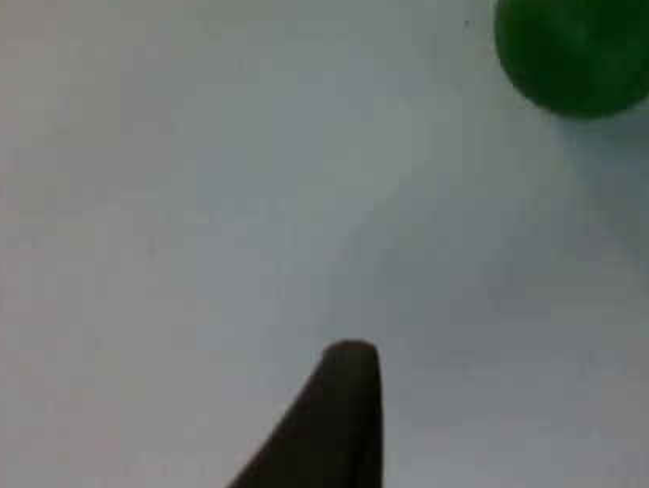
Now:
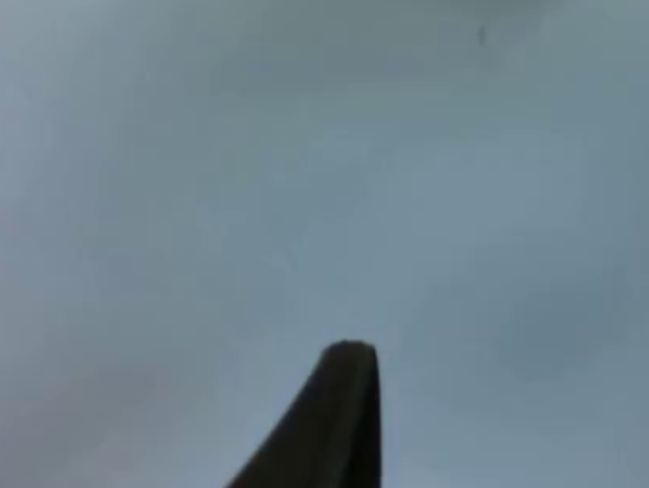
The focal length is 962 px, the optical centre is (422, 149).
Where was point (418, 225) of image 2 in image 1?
[150, 312]
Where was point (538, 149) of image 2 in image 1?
[400, 116]
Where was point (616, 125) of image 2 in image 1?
hidden
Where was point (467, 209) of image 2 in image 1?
[254, 265]
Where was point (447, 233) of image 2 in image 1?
[212, 323]
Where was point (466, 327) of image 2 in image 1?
out of view
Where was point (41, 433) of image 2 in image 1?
out of view
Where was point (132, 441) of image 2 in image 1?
out of view
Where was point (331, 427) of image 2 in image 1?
on the gripper
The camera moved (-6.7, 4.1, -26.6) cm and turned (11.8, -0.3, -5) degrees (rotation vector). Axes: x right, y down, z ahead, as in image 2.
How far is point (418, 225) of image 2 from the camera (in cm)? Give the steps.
In image 1: (150, 312)
Lens distortion: small
Without the rotation = (150, 312) rotated by (-11.8, 0.3, 5) degrees = (117, 499)
Disparity in x = 117 - 418 = -301 px
Pixels from centre = 117 - 422 = -305 px
Depth = (focal length * move right - pixels from centre * move ahead) / disparity = (962 * (-6.7) - (-305) * (-26.6)) / (-301) = (-6445.4 - 8113) / (-301) = -14558.4 / (-301) = 48.4 cm
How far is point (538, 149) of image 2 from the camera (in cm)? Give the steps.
In image 1: (400, 116)
Lens distortion: small
Without the rotation = (400, 116) rotated by (-11.8, 0.3, 5) degrees = (399, 314)
Disparity in y = 314 - 149 = 165 px
Pixels from centre = 314 - 149 = 165 px
Depth = (focal length * move down - pixels from centre * move ahead) / disparity = (962 * 4.1 - 165 * (-26.6)) / 165 = (3944.2 - (-4389)) / 165 = 8333.2 / 165 = 50.5 cm
